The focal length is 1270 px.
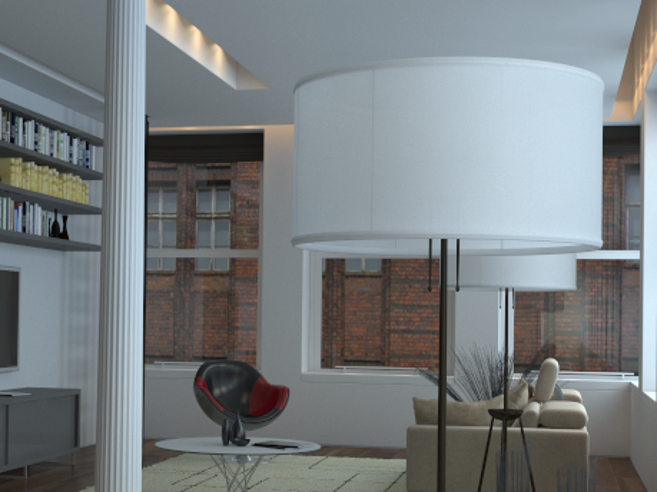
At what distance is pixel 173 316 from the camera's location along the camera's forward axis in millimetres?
12534

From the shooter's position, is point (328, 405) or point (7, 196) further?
point (328, 405)

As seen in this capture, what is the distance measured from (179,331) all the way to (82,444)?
173 centimetres

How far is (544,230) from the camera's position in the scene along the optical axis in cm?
263

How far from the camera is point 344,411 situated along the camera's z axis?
38.9ft

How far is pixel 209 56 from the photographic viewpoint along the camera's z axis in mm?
9302

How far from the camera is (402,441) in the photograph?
11.7 metres

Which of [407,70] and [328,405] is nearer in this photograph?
[407,70]

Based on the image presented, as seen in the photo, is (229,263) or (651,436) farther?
(229,263)

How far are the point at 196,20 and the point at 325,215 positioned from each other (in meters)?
5.26

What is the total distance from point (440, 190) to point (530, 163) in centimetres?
20

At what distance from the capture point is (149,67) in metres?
9.21

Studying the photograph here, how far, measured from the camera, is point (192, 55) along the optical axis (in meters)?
8.86

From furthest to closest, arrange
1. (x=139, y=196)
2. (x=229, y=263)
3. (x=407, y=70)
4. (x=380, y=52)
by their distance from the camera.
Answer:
(x=229, y=263) → (x=380, y=52) → (x=139, y=196) → (x=407, y=70)

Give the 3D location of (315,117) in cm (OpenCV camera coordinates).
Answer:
(-3, -28, 276)

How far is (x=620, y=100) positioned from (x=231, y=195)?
3771 millimetres

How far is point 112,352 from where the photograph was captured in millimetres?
4872

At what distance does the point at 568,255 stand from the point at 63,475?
453 cm

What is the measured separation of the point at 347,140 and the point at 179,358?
395 inches

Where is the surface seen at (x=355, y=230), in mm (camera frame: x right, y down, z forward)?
(55, -31, 2649)

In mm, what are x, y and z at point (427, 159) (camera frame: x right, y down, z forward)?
(198, -174, 2596)

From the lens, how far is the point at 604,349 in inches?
464

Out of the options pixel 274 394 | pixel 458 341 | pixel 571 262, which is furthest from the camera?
pixel 458 341
